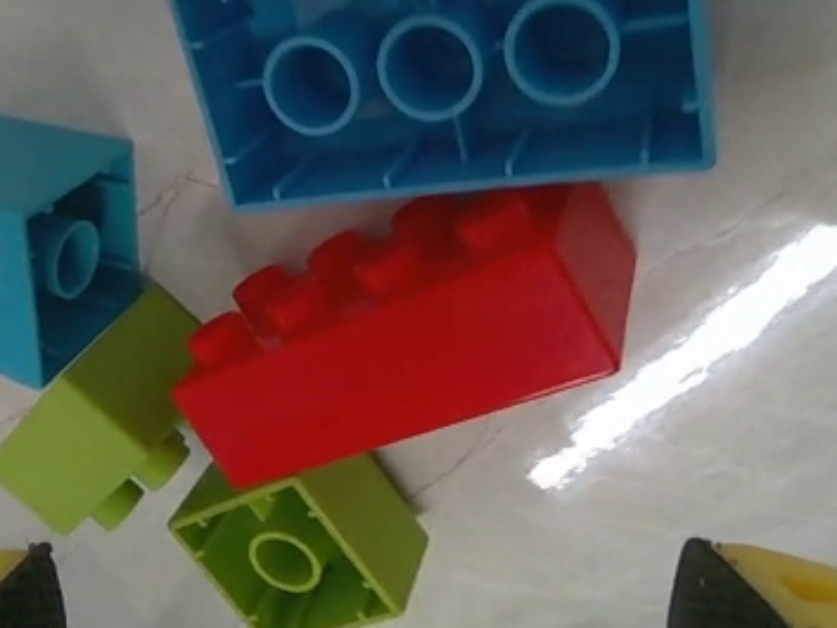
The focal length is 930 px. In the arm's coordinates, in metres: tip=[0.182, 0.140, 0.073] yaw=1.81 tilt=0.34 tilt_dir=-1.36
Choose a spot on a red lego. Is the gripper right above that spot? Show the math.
Red lego: at (489, 304)
Going straight down, the gripper lands at: (450, 401)
Error right in the picture ≈ 0.005 m
Error up in the picture ≈ 0.015 m
Picture right, in the arm's axes = (cos(yaw), sin(yaw)) = (cos(1.81), sin(1.81)) = (-0.237, 0.972)
Picture up, in the arm's axes = (-sin(yaw), cos(yaw)) = (-0.972, -0.237)
Move = error right * picture right + error up * picture up = 0.005 * (-0.237, 0.972) + 0.015 * (-0.972, -0.237) = (-0.016, 0.001) m
Goal = tip + move = (0.182, 0.140) + (-0.016, 0.001) = (0.166, 0.141) m
Distance to move = sqrt((-0.016)^2 + 0.001^2) = 0.016 m
Lined up (within 0.02 m)? 0.016 < 0.02, so yes
